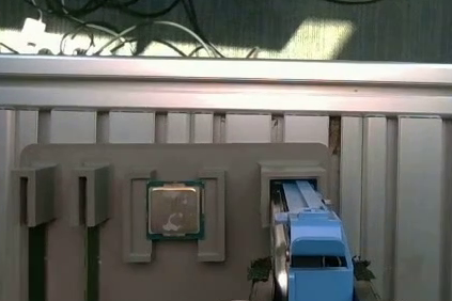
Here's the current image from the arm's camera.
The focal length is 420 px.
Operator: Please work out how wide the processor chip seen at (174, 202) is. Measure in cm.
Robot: 3.4
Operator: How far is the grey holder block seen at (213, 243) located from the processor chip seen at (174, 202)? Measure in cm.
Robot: 3.7
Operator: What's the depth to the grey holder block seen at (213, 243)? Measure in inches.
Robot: 10.7
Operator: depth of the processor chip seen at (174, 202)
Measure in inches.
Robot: 10.5
